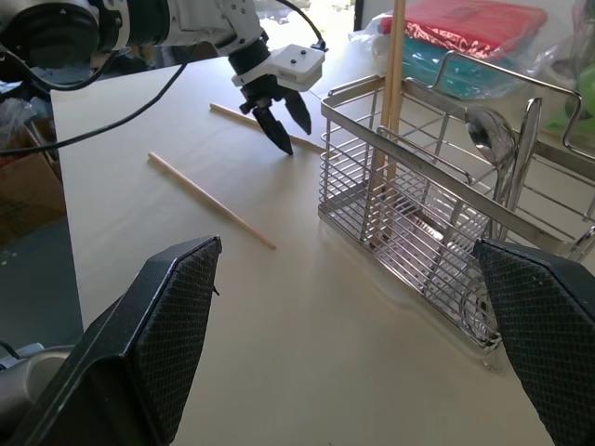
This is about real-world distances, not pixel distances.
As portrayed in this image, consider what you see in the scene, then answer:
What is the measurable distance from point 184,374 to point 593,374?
0.07 meters

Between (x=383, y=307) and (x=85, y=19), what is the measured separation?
1.088 ft

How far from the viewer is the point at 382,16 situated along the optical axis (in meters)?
0.65

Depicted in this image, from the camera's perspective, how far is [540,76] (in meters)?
0.48

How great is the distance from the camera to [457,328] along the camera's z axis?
29.3 centimetres

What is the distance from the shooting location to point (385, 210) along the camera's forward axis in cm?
36.4

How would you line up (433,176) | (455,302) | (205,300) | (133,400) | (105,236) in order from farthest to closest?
(105,236)
(455,302)
(433,176)
(205,300)
(133,400)

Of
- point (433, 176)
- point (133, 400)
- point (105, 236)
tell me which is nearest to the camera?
point (133, 400)

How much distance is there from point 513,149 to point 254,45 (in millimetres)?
286

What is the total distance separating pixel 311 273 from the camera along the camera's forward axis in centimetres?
34.9

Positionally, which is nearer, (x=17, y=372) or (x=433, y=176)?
(x=433, y=176)

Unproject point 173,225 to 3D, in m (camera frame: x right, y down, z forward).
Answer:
(-0.128, 0.002, 0.398)

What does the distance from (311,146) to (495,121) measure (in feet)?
0.93

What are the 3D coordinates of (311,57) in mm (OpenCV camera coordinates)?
(22, -184, 404)

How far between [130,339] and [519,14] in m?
0.74

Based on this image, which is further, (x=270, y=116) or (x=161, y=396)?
(x=270, y=116)

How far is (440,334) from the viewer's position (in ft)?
0.98

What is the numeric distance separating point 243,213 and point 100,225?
155mm

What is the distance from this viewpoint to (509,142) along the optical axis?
24.4cm

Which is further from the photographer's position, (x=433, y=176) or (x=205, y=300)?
(x=433, y=176)

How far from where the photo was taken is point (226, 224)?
1.308ft

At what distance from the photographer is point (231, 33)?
384 mm

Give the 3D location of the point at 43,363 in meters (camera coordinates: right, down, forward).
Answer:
(-0.276, 0.156, 0.405)
